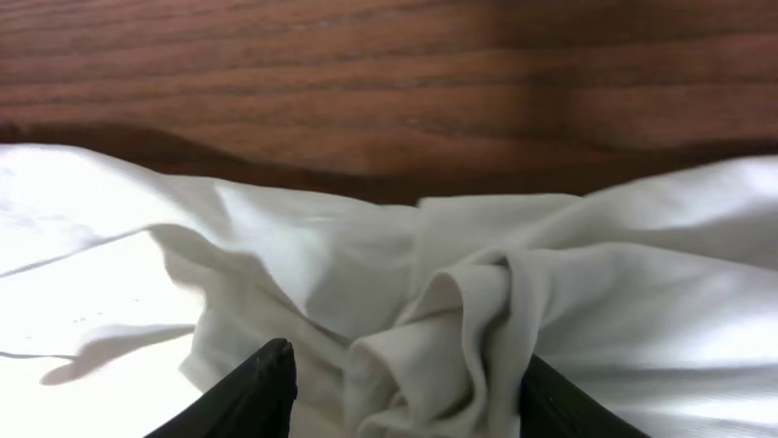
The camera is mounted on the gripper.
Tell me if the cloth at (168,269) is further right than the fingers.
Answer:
no
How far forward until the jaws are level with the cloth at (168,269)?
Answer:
0.029m
